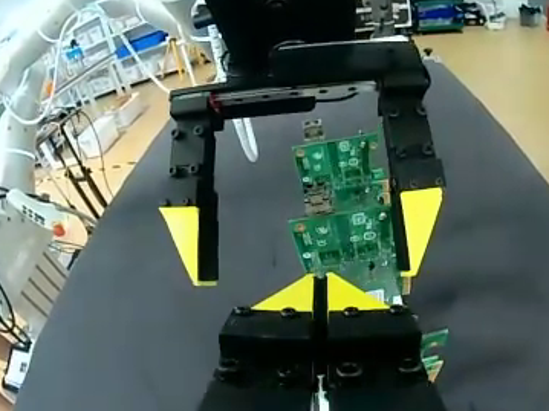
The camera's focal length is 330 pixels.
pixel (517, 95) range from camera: 1733 mm
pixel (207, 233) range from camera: 150 mm
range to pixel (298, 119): 584 mm
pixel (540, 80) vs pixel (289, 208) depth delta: 1380 mm
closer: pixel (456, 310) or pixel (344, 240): pixel (344, 240)
